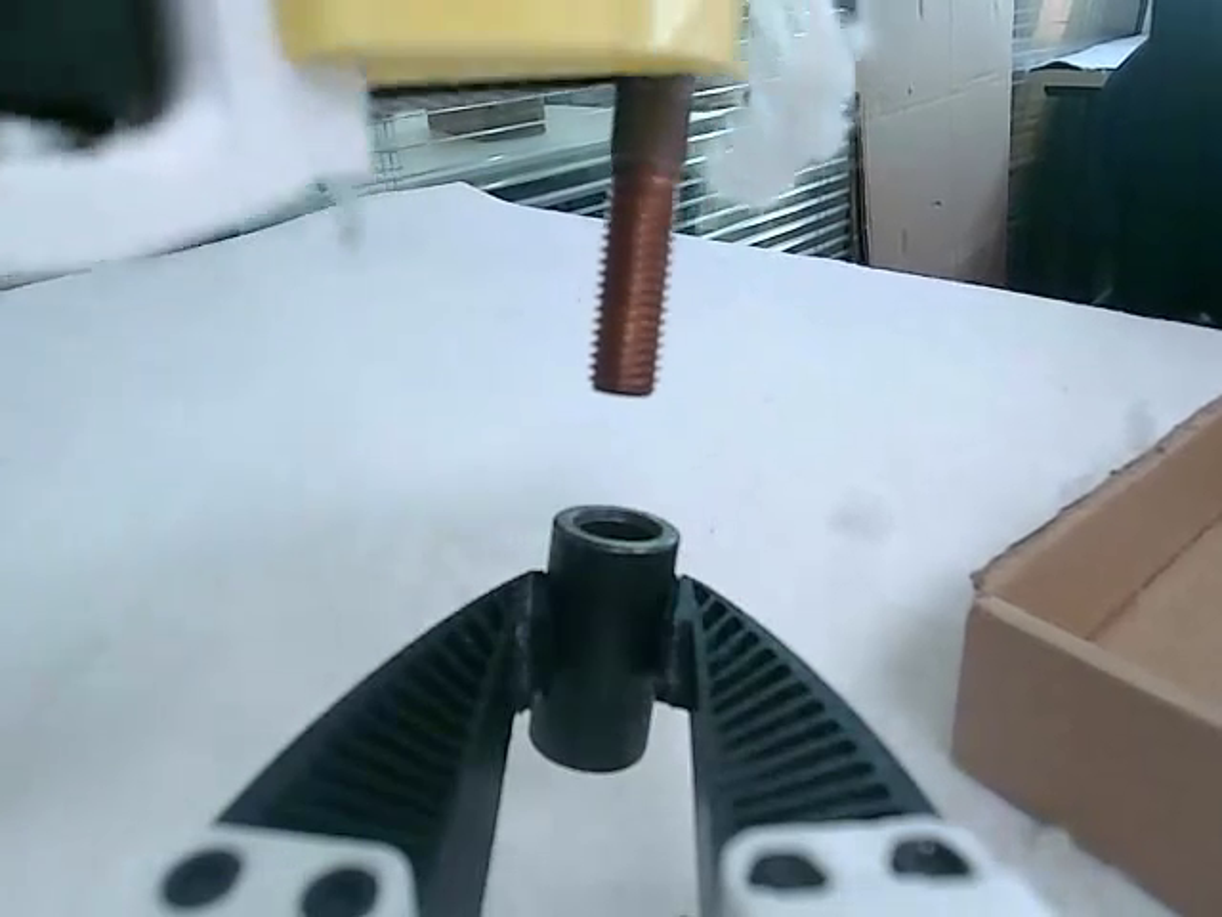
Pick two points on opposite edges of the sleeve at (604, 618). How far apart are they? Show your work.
Physical size ≈ 3.9 cm
Endpoints: (585, 771), (618, 507)
Size in pixels = √((618 - 585)² + (771 - 507)²) = 266 px
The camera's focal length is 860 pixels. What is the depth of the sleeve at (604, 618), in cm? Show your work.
Depth = focal length × physical size / size in pixels = 860 × 3.9 / 266 = 12.6 cm
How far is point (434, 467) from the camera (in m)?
0.30
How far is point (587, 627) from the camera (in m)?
0.12
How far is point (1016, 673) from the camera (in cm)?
15.3
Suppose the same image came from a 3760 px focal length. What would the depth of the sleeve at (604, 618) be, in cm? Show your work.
Depth = focal length × physical size / size in pixels = 3760 × 3.9 / 266 = 55.1 cm
